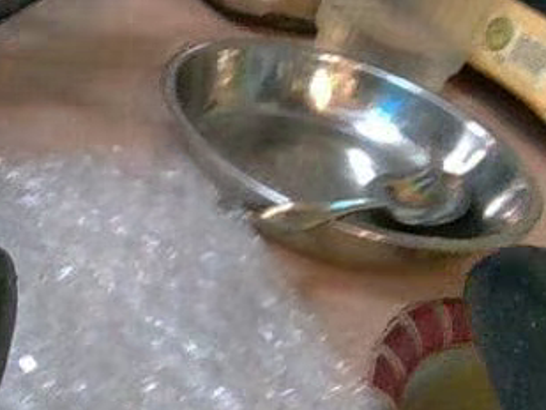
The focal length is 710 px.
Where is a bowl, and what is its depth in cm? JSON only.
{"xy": [350, 151], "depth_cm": 34.4}
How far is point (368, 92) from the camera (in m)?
0.359
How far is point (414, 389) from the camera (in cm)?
25.3
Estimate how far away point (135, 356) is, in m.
0.182
